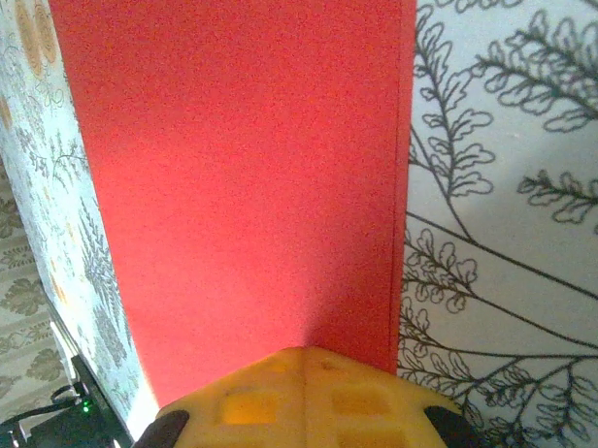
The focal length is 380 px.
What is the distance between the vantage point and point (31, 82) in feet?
0.783

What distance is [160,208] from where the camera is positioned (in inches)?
4.88

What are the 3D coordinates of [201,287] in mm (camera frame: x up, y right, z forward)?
(-20, -31, 120)

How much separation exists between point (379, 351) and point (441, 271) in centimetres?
2.4

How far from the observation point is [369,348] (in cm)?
7.7

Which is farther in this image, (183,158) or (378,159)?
(183,158)

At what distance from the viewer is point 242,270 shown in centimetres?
10.1

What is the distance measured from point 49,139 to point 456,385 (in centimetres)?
27.5

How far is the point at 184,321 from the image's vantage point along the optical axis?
0.450 feet

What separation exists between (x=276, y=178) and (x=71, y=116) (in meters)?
0.164

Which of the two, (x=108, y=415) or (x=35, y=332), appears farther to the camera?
(x=35, y=332)

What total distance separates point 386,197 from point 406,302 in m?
0.019

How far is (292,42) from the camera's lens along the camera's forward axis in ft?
0.222

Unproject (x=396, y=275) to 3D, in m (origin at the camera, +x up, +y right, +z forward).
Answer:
(-0.009, 0.017, 0.066)

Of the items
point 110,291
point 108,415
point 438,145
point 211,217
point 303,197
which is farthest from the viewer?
point 108,415

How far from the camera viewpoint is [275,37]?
0.230 ft

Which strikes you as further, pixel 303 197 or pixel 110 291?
pixel 110 291

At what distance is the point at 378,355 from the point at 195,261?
65mm

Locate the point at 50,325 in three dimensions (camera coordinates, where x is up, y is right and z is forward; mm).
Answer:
(-177, -434, 661)

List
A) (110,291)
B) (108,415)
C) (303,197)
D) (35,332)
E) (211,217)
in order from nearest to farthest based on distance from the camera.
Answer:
(303,197)
(211,217)
(110,291)
(108,415)
(35,332)

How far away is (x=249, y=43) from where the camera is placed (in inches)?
2.97

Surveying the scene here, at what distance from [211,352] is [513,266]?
0.106 metres

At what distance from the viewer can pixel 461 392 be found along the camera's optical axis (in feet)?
0.207
